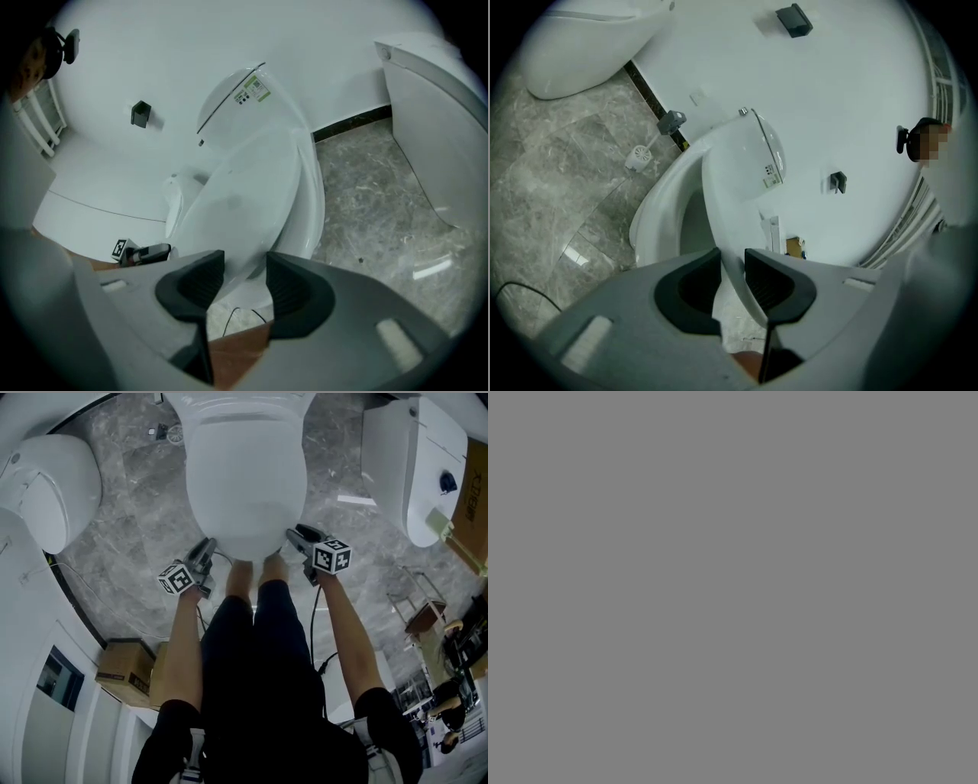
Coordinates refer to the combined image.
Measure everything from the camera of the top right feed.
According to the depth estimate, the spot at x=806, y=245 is 1.59m from the camera.
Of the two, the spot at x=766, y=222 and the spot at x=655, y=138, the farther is the spot at x=766, y=222.
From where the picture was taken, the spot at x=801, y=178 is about 0.89m away.
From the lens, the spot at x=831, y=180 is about 0.83m away.
